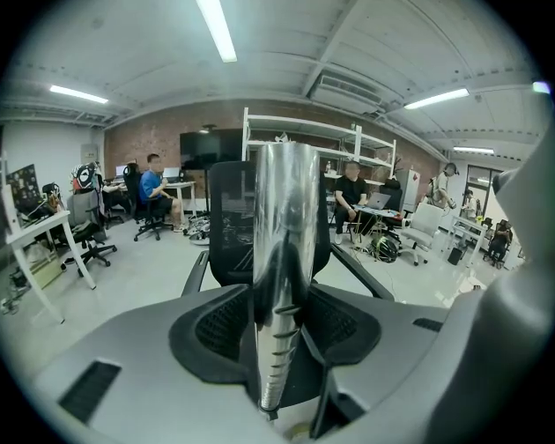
Question: Distance from camera: which is greater, pixel column 381, row 120 or pixel column 249, row 238?
[a] pixel column 249, row 238
[b] pixel column 381, row 120
Answer: b

Question: Tell which is farther away: pixel column 317, row 124 or pixel column 277, row 102.
[a] pixel column 277, row 102
[b] pixel column 317, row 124
Answer: a

Question: hey which is further back, pixel column 179, row 129 or pixel column 167, row 264
[a] pixel column 179, row 129
[b] pixel column 167, row 264
Answer: a

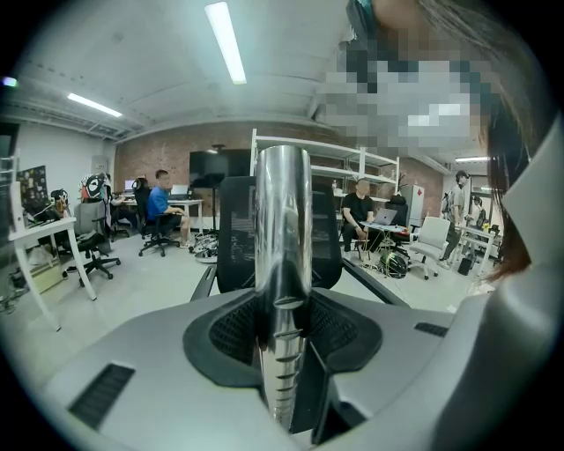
Question: Tell which is farther away: pixel column 193, row 186 or pixel column 335, row 175.
[a] pixel column 335, row 175
[b] pixel column 193, row 186
Answer: a

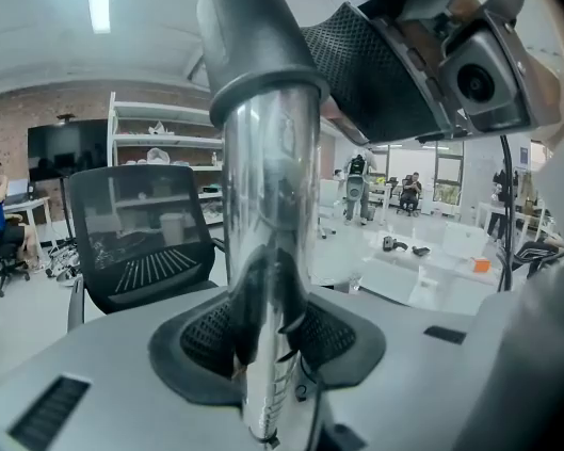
Question: Tell which is farther away: pixel column 175, row 130 or pixel column 407, row 197.
[a] pixel column 175, row 130
[b] pixel column 407, row 197
Answer: b

